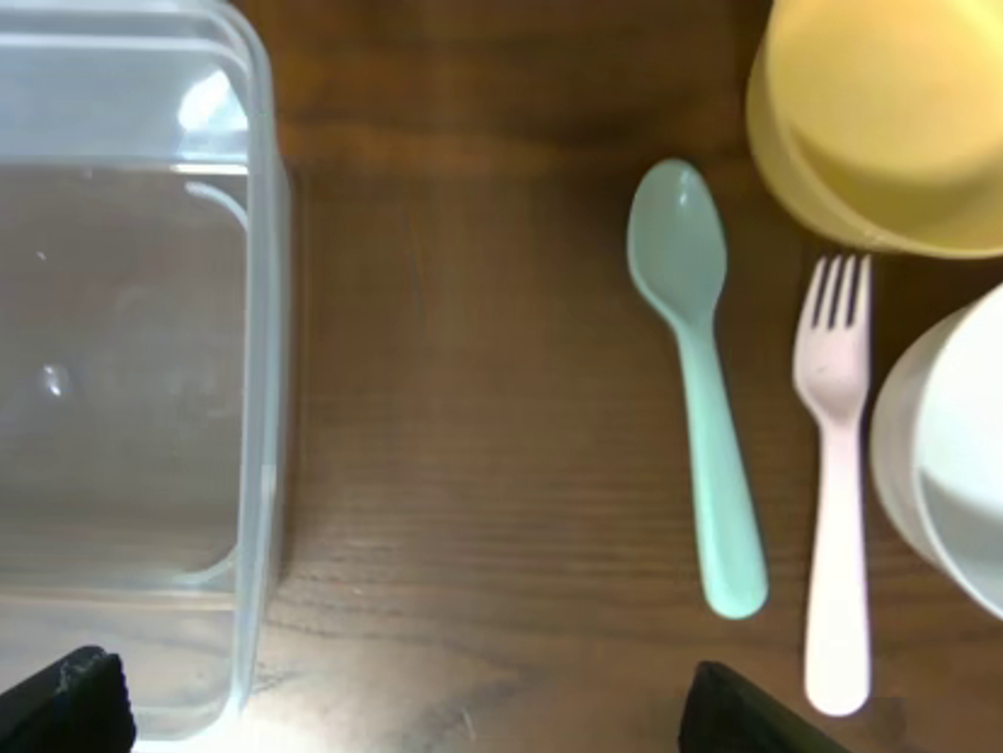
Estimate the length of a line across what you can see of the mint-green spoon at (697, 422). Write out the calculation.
Real size ~ 15.9 cm
Endpoints: (665, 163), (722, 615)
Size in the image = sqrt((722 - 665)**2 + (615 - 163)**2) = 456 px
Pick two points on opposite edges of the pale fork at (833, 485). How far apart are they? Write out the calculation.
Real size ~ 16.2 cm
Endpoints: (833, 257), (833, 715)
Size in the image = 715 - 257 = 458 px
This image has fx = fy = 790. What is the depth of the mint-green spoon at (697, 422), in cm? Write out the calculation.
Distance = focal length * real size / size in the image = 790 * 15.9 / 456 = 27.5 cm
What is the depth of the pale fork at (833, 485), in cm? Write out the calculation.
Distance = focal length * real size / size in the image = 790 * 16.2 / 458 = 27.9 cm
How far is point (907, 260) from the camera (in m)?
0.28
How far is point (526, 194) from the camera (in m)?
0.28
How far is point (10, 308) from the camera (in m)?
0.29
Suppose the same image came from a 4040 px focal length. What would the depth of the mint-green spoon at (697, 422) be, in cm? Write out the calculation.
Distance = focal length * real size / size in the image = 4040 * 15.9 / 456 = 140.9 cm
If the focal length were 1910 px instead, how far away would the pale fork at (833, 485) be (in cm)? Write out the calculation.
Distance = focal length * real size / size in the image = 1910 * 16.2 / 458 = 67.6 cm
